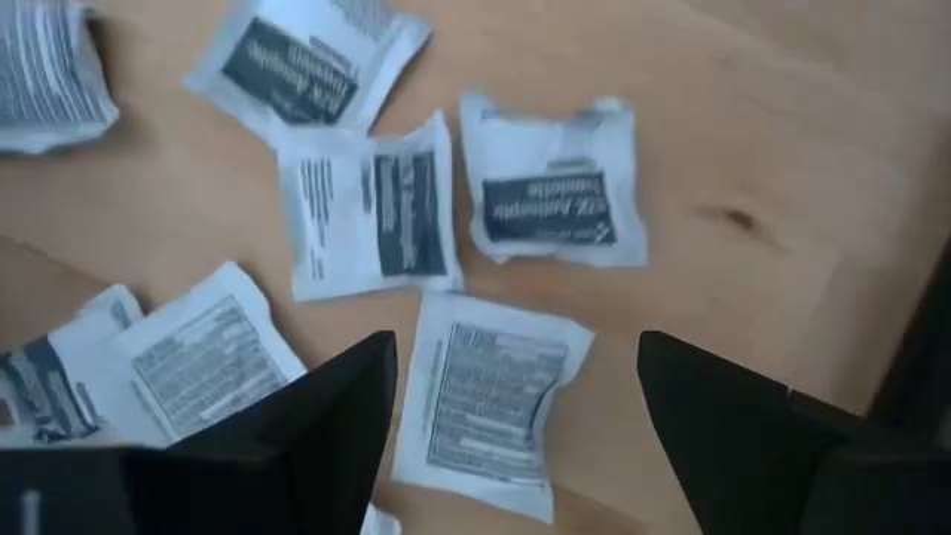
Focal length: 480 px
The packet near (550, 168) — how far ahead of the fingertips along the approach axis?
about 3.8 centimetres
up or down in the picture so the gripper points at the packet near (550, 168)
up
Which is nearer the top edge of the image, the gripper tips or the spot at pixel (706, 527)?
the gripper tips
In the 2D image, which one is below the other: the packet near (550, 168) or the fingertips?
the fingertips
